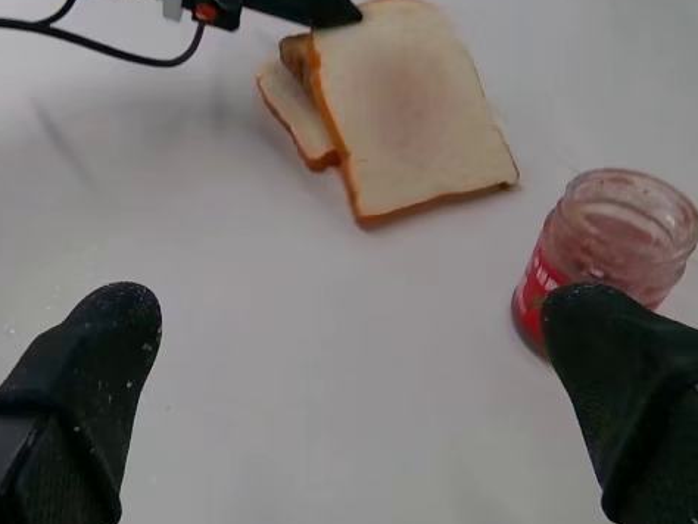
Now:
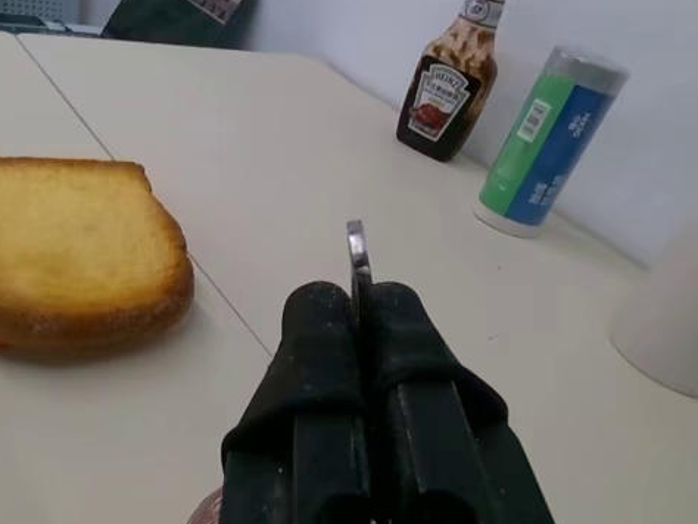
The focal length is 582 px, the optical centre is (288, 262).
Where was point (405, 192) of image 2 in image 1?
[631, 3]
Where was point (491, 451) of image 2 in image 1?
on the gripper
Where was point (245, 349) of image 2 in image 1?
[524, 143]
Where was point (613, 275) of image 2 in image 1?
out of view
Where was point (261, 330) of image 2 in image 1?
[532, 129]
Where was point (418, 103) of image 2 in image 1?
out of view
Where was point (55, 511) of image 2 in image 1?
[438, 237]
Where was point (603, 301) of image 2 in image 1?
out of view
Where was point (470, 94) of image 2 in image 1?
out of view
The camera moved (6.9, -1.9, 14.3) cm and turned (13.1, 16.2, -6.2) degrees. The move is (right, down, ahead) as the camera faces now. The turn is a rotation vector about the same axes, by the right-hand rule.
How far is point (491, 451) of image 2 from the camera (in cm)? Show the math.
In image 1: it moves with the camera, so can't triangulate
Depth ≈ 6.5 cm
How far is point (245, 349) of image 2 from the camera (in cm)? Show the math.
In image 1: (524, 143)
Lens distortion: small
Without the rotation = (524, 143) rotated by (-13.1, -16.2, 6.2) degrees = (349, 297)
Parallax in x = 349 - 245 = 104 px
Pixels from centre = 349 - 288 = 61 px
Depth = (focal length · move right - pixels from centre · move ahead) / parallax = (582 · 6.9 - 61 · 14.3) / 104 = (4015.8 - 872.3) / 104 = 3143.5 / 104 = 30.2 cm
